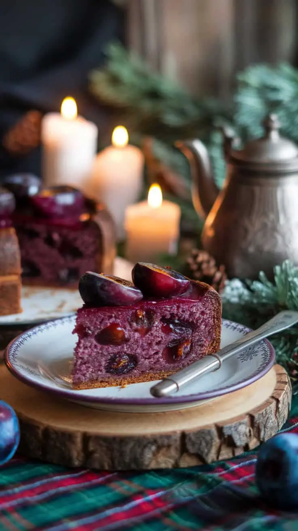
Looking at the picture, what's the actual width of the lit pillar candle located at (x=117, y=176) (centimetres)? A rough figure will do. Format: JSON

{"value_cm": 5}

Please tell me how long the lit pillar candle located at (x=117, y=176) is. Answer in centimetres. A rough figure will do. Format: JSON

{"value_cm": 12}

Tell me the actual length of the white plate with purple rim located at (x=56, y=366). Answer in centimetres. A rough figure will do. Format: JSON

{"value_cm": 17}

For the lit pillar candle located at (x=117, y=176) and the pine cone located at (x=205, y=270), whose distance to the camera is larger? Format: JSON

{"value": "lit pillar candle"}

please estimate depth for the white plate with purple rim located at (x=56, y=366)
Answer in centimetres. A rough figure will do. Format: JSON

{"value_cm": 78}

